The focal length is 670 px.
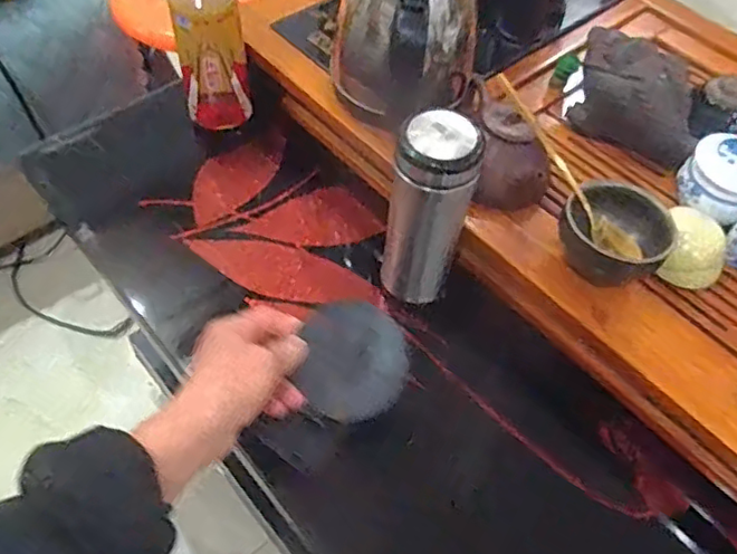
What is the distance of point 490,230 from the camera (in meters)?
0.551

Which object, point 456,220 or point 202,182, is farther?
point 202,182

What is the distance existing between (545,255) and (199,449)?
0.314m

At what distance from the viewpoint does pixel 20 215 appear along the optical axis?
3.483 feet

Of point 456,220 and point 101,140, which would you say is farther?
point 101,140

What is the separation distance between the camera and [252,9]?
2.237ft

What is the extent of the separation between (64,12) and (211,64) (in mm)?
405

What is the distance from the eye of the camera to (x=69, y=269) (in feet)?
3.913

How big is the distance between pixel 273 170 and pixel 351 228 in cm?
11.4

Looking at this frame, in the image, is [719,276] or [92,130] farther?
[92,130]

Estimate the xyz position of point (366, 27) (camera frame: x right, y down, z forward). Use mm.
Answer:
(-1, -214, 570)

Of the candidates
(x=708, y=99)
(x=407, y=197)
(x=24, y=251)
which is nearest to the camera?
(x=407, y=197)

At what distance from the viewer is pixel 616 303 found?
533 millimetres

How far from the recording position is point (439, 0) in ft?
1.803

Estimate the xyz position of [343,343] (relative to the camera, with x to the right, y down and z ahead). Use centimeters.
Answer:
(-2.0, 5.2, 51.8)

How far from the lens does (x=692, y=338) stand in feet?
1.671

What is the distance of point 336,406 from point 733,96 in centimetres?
45.4

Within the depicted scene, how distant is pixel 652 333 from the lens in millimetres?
520

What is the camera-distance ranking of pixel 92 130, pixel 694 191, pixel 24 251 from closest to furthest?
pixel 694 191 < pixel 92 130 < pixel 24 251

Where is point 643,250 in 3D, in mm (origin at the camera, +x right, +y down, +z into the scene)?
(210, -20, 509)

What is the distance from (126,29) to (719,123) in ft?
2.544

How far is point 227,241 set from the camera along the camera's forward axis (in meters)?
0.622

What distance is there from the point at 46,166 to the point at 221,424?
1.390 feet
